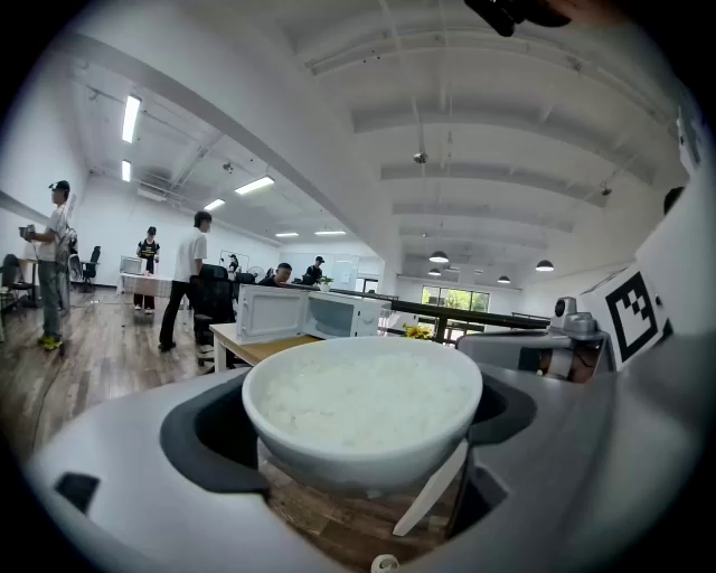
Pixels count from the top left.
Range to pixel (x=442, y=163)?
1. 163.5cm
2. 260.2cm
2

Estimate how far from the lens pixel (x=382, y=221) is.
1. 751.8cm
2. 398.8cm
2

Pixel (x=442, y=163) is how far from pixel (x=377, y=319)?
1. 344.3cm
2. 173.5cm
1

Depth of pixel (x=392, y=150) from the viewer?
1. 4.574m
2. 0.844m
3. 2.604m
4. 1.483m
3

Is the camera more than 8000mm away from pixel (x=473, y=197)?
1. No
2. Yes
1

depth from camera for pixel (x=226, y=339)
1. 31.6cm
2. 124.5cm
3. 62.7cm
3

